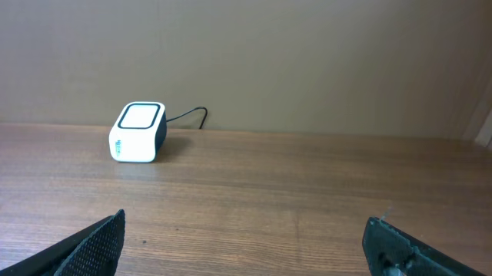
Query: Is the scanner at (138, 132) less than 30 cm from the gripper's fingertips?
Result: No
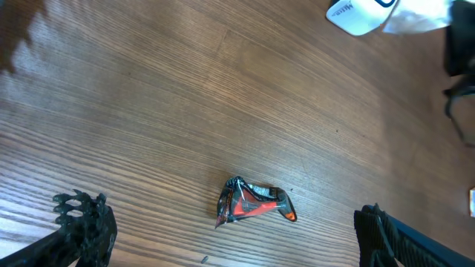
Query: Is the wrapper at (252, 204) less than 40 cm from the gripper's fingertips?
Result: Yes
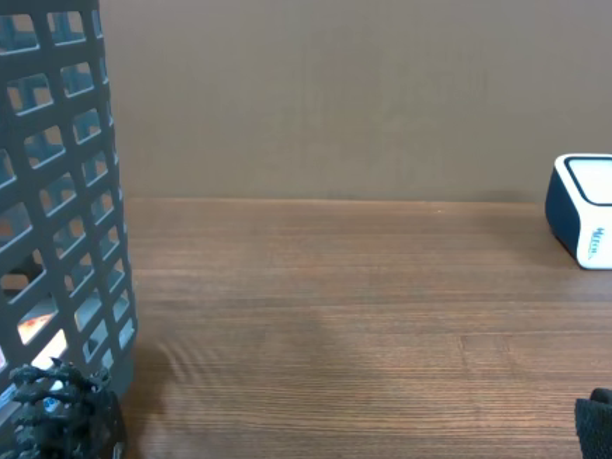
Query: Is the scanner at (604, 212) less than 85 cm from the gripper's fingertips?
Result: Yes
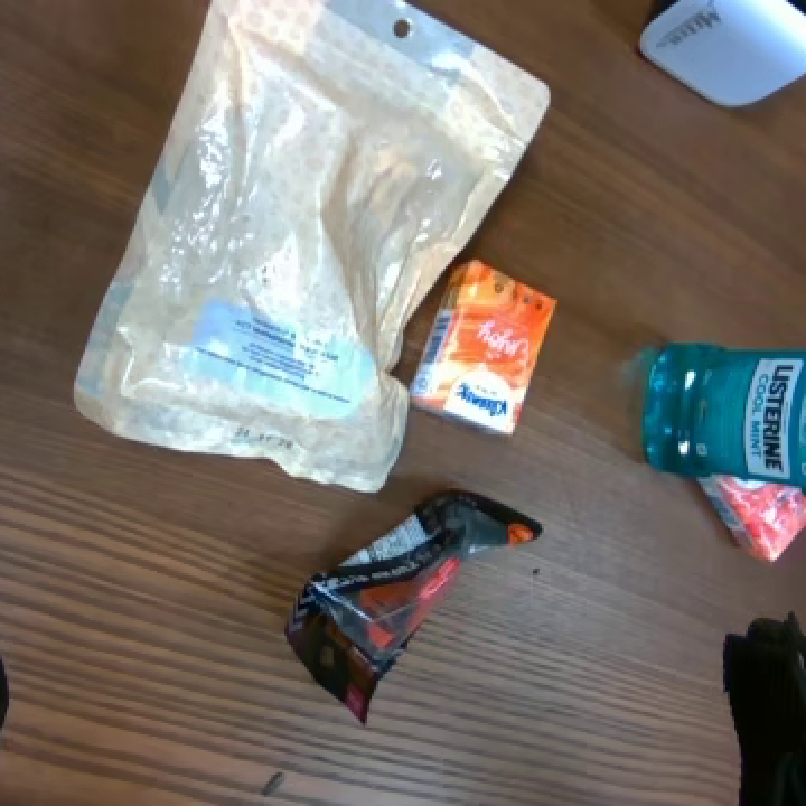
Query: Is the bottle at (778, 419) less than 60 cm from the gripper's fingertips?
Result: Yes
